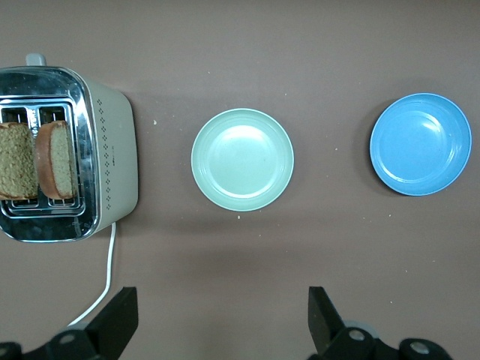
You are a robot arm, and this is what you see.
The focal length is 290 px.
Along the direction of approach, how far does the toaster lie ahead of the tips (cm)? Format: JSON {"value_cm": 24.0}
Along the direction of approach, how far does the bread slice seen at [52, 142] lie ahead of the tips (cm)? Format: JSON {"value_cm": 21.0}
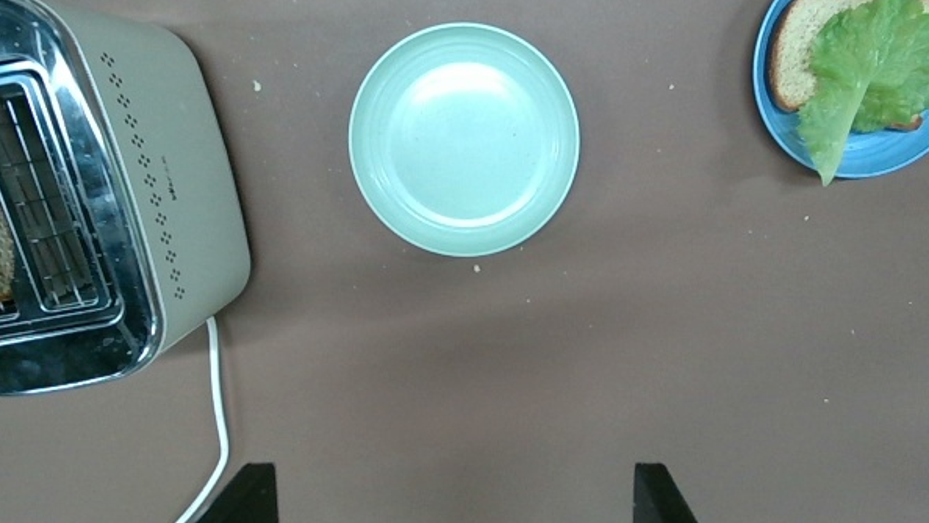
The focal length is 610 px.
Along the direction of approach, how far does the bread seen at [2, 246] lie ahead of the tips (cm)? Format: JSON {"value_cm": 22.0}
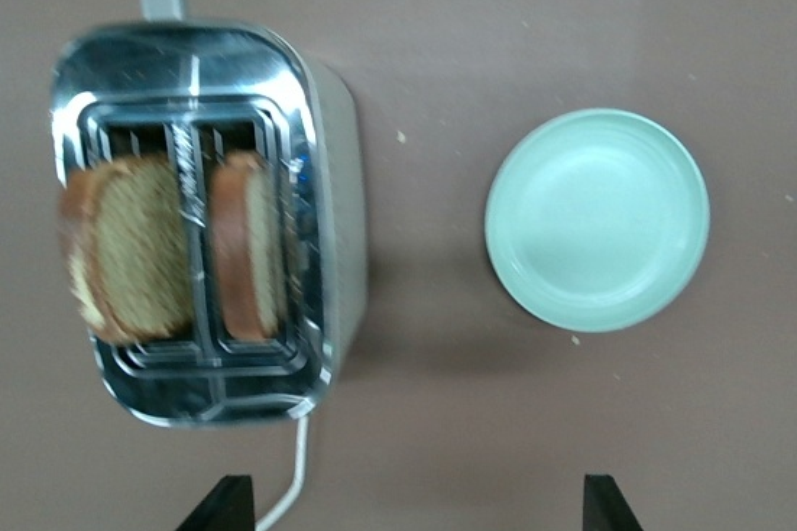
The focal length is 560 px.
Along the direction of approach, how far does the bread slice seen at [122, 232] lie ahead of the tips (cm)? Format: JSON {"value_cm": 14.9}
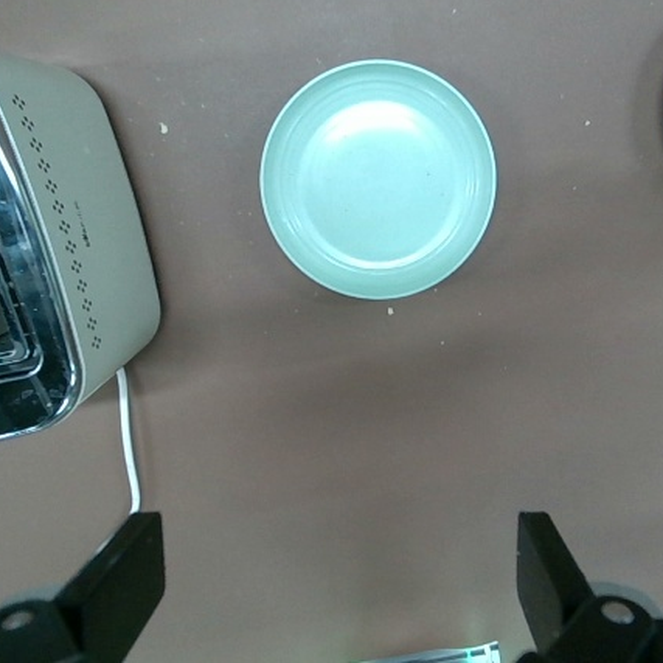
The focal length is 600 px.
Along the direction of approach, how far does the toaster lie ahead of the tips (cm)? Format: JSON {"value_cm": 19.3}
